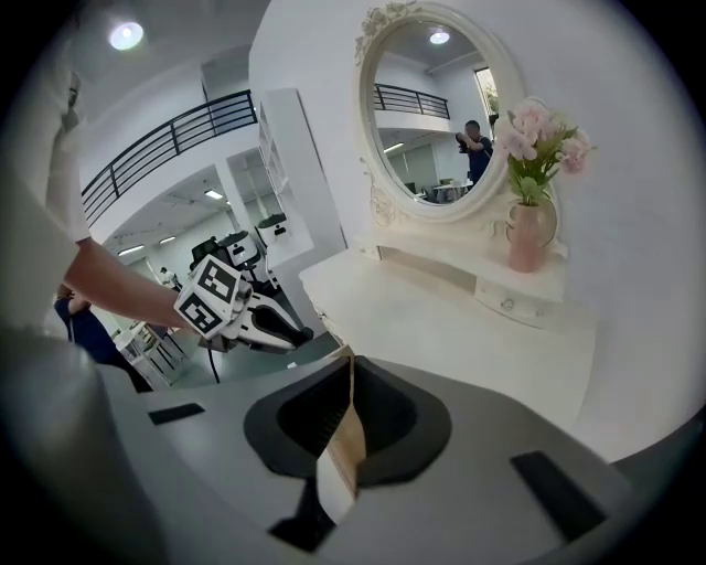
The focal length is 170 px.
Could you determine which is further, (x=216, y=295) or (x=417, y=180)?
(x=417, y=180)

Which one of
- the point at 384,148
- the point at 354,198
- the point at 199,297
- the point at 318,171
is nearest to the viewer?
the point at 199,297

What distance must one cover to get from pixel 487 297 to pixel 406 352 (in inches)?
8.51

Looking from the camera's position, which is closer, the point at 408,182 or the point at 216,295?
the point at 216,295

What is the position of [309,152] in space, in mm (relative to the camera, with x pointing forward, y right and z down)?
(925, -293, -835)

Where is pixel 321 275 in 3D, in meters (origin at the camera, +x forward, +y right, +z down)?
(0.724, -0.143, -0.020)

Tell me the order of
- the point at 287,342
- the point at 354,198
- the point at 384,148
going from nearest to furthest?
the point at 287,342 → the point at 384,148 → the point at 354,198

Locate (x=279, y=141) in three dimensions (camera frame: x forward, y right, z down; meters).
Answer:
(0.819, -0.466, -0.865)

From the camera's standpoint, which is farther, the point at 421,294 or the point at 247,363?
the point at 247,363

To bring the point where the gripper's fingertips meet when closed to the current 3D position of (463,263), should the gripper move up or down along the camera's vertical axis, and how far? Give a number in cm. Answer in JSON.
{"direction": "up", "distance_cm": 9.2}

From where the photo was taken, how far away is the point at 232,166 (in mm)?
2375

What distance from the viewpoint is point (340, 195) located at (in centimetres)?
97.7

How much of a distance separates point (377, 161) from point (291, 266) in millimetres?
865

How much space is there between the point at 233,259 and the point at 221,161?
1788mm

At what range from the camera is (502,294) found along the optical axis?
270mm

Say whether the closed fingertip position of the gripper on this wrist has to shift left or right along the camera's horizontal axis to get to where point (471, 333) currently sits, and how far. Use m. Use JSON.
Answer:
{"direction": "right", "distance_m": 0.244}

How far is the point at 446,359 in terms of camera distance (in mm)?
267

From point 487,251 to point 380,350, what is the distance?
35.4 cm

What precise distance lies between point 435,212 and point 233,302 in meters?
0.539

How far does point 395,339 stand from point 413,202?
446 millimetres

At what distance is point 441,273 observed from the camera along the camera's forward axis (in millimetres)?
485

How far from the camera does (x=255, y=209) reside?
4.320 meters

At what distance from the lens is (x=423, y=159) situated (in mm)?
427

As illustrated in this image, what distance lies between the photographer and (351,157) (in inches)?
26.60

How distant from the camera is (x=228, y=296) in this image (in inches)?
7.80

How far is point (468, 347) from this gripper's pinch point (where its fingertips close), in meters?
0.286

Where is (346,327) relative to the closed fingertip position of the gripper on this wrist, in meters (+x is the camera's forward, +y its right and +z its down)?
(0.310, -0.011, 0.068)
